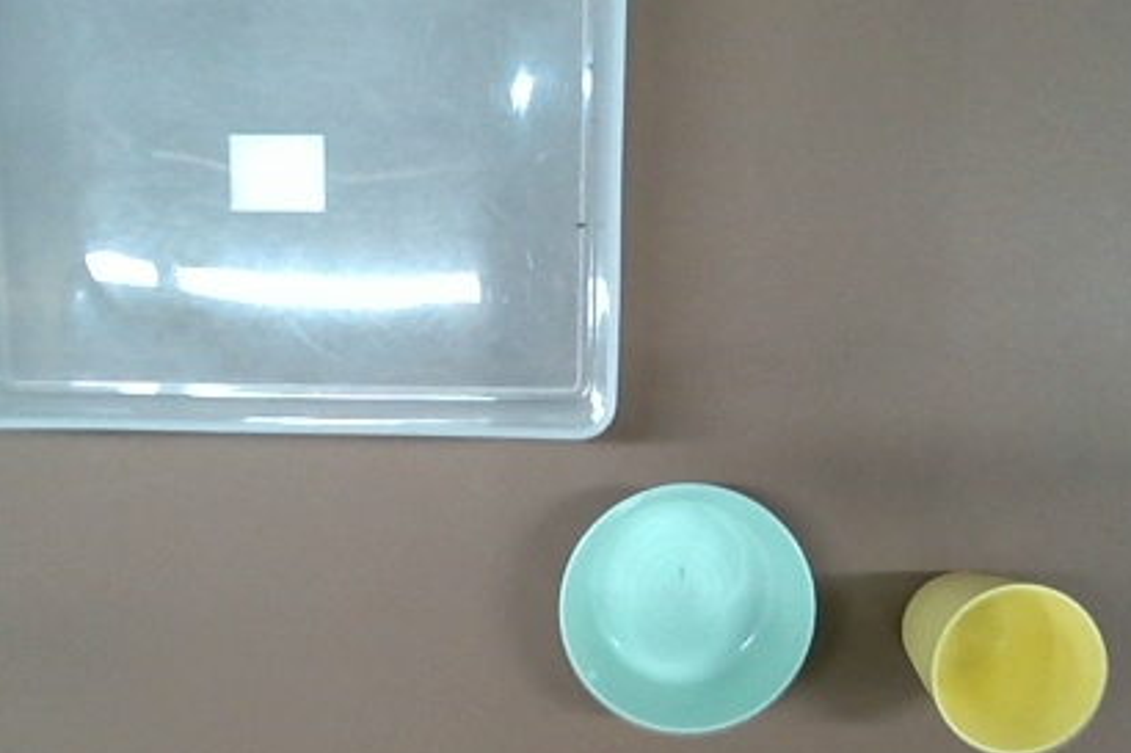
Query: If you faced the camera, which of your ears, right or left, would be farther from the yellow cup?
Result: Right.
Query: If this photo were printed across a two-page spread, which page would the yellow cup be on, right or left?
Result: Right.
